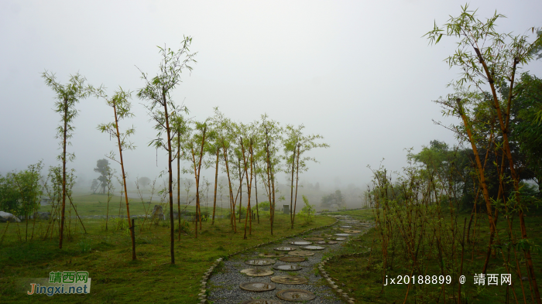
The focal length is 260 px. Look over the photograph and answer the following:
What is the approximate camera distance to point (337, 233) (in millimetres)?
12523

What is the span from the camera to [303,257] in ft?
26.5

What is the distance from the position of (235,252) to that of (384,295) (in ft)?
16.8

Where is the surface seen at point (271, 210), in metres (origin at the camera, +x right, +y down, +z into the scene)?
(0.02, 2.68, 12.12)

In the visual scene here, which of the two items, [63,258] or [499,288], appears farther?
[63,258]

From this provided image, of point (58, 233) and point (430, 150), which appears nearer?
point (58, 233)

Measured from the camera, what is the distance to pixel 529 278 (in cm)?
291

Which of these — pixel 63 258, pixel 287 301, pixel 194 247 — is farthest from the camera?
pixel 194 247

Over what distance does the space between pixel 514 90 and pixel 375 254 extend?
5630 mm

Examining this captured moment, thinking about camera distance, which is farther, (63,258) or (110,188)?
(110,188)

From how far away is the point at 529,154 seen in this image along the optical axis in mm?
9758

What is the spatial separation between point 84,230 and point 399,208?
13.5 m

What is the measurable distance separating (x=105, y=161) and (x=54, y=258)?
6354 centimetres

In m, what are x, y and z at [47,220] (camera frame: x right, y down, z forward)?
(-12.96, 3.95, 15.26)

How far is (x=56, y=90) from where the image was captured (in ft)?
28.1

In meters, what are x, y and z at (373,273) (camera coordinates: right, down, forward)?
(2.40, 2.84, 6.15)

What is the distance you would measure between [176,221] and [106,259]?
305 inches

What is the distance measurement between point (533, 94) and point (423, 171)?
5.68 metres

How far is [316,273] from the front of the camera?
625cm

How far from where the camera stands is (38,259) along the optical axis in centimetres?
746

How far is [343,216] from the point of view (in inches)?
915

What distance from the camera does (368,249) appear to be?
8.63 m

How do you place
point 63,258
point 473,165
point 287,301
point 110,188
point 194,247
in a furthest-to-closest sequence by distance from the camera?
1. point 110,188
2. point 194,247
3. point 63,258
4. point 287,301
5. point 473,165
